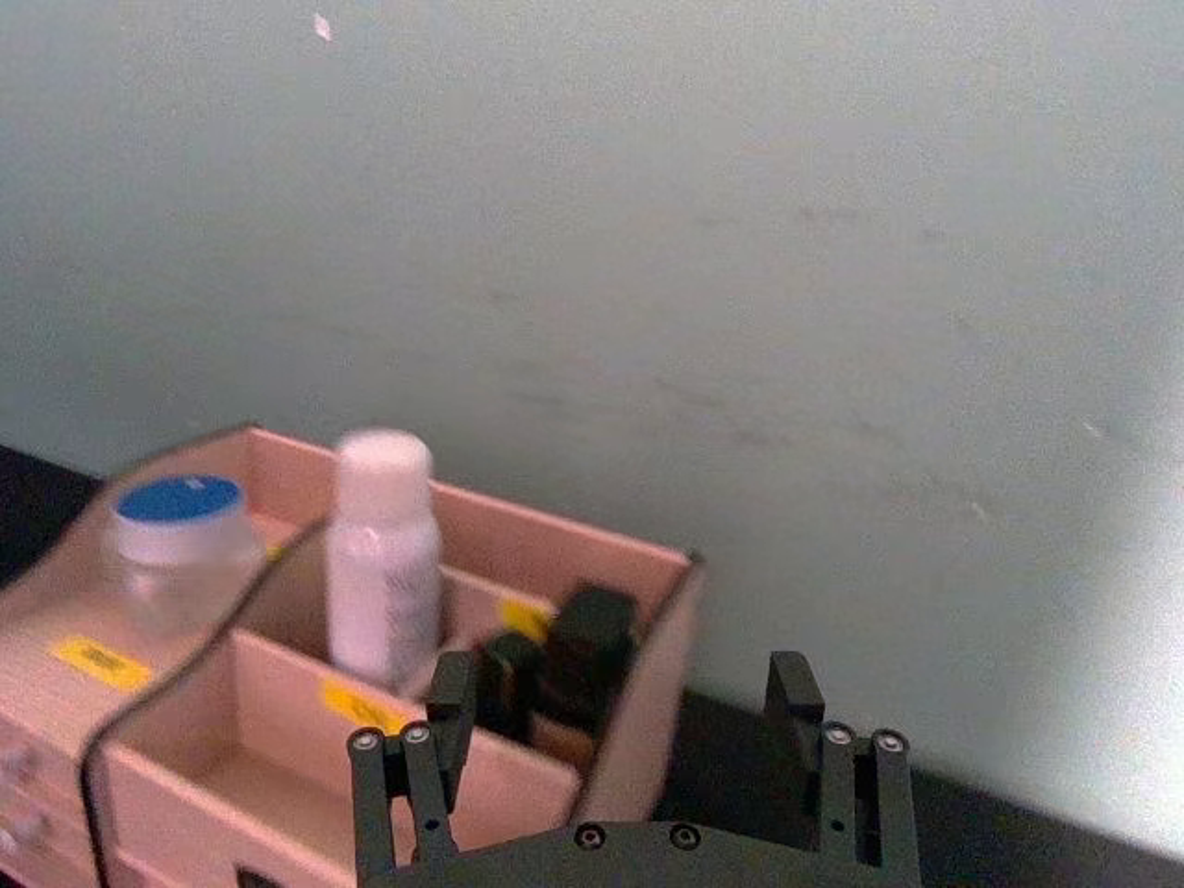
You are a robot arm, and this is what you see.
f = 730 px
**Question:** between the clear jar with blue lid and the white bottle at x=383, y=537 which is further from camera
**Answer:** Probably the clear jar with blue lid.

